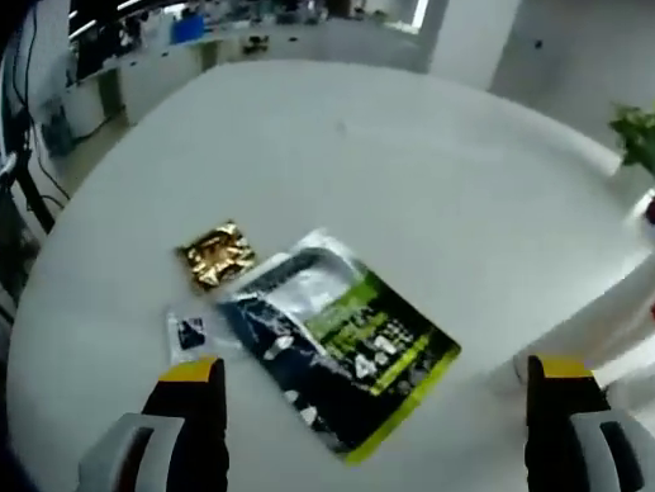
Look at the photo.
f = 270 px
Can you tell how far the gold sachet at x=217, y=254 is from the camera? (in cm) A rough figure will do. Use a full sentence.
The distance between the lens and the gold sachet at x=217, y=254 is 23 cm.
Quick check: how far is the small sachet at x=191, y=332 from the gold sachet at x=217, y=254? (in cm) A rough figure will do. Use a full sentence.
The small sachet at x=191, y=332 and the gold sachet at x=217, y=254 sit about 7 cm from each other.
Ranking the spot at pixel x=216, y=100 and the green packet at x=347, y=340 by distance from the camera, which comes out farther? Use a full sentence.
Of the spot at pixel x=216, y=100 and the green packet at x=347, y=340, the one farther from the camera is the spot at pixel x=216, y=100.
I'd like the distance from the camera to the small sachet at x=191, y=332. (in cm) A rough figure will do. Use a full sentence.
The range from the camera to the small sachet at x=191, y=332 is 18 cm.
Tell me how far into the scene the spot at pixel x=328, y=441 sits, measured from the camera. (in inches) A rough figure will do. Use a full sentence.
Seen from the camera, the spot at pixel x=328, y=441 lies at a depth of 5 in.
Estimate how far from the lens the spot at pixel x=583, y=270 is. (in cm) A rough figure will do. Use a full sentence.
Relative to the camera, the spot at pixel x=583, y=270 sits at a depth of 23 cm.
